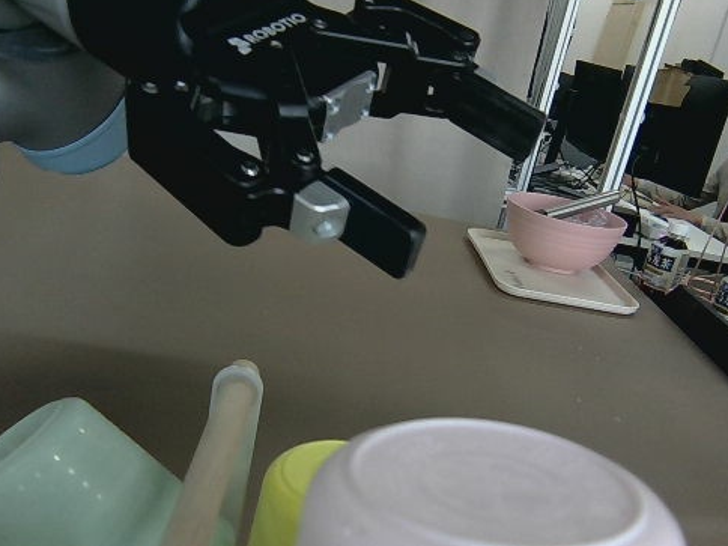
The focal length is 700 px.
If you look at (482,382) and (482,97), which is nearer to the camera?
(482,97)

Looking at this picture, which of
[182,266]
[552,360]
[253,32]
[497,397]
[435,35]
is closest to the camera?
[253,32]

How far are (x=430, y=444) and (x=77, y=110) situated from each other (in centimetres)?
28.7

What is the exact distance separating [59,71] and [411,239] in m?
0.18

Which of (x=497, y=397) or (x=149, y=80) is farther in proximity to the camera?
(x=497, y=397)

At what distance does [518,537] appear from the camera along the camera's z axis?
0.290ft

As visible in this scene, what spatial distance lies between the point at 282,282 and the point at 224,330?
0.17 meters

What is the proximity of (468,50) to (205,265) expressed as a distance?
62.3 cm

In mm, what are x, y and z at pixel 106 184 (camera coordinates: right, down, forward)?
(-407, -140, 1111)

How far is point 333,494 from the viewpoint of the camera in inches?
3.71

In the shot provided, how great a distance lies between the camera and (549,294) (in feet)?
3.25

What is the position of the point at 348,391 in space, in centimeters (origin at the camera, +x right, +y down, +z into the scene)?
(-1.5, 11.0, 63.9)

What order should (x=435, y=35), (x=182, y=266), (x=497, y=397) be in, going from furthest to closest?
(x=182, y=266) > (x=497, y=397) > (x=435, y=35)

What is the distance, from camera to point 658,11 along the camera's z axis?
122.6 cm

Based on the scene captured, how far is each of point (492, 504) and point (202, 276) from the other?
2.528 ft

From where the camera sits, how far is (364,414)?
0.61 metres

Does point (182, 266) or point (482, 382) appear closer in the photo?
point (482, 382)

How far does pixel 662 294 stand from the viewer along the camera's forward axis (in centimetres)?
111.5

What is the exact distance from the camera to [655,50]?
1.23m

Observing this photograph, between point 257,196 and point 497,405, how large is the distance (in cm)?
48.1

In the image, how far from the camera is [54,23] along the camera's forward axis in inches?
10.93

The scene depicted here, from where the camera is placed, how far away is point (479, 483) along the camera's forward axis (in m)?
0.10

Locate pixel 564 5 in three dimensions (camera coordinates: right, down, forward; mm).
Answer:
(527, -702, 1829)
